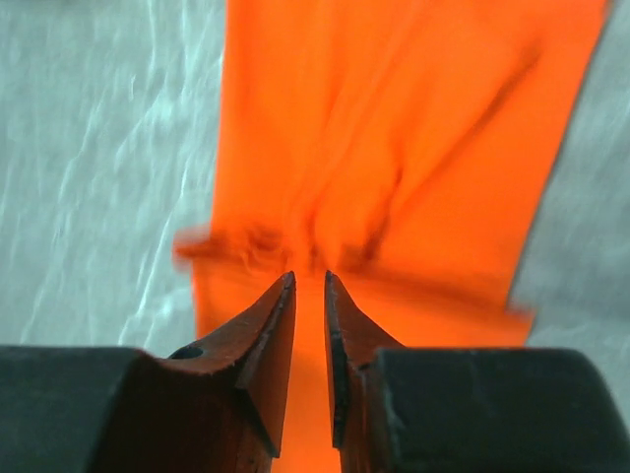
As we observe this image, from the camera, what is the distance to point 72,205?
37.2cm

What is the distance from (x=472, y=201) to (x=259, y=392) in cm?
15.0

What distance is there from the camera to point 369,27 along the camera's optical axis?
7.67 inches

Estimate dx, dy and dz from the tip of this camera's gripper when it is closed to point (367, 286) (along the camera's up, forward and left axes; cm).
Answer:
(-1.1, 7.1, -3.1)

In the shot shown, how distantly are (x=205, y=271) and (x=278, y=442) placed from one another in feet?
0.626

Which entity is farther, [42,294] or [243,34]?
[42,294]

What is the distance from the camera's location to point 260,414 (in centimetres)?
7.3

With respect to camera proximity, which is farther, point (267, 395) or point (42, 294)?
point (42, 294)

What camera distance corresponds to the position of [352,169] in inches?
8.28

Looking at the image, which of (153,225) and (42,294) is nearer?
(153,225)

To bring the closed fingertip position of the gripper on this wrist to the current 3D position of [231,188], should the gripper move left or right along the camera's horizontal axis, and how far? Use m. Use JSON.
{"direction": "left", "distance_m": 0.056}

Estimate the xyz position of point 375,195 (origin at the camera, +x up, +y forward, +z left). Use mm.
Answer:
(20, 203, -27)

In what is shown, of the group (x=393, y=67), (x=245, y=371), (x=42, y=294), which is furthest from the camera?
(x=42, y=294)

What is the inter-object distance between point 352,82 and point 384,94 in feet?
0.063

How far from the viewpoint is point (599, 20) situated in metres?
0.153

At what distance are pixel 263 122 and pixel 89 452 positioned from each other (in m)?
0.227

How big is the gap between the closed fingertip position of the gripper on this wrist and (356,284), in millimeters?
77

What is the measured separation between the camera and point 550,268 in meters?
0.181

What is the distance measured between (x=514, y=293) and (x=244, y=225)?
0.166 m

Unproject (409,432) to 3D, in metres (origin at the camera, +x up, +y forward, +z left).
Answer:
(-0.015, 0.030, -0.007)

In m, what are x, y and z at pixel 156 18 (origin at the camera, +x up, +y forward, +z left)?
(0.156, 0.276, 0.120)

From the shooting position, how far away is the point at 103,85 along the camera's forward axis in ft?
1.040

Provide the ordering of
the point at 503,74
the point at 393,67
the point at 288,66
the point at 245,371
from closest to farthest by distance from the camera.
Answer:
the point at 245,371 → the point at 503,74 → the point at 393,67 → the point at 288,66

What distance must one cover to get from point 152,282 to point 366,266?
206mm

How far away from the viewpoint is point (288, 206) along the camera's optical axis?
238 mm

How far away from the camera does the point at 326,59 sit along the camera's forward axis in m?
0.209

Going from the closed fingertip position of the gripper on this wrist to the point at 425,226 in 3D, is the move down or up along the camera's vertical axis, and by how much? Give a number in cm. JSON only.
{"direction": "up", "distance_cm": 2.3}
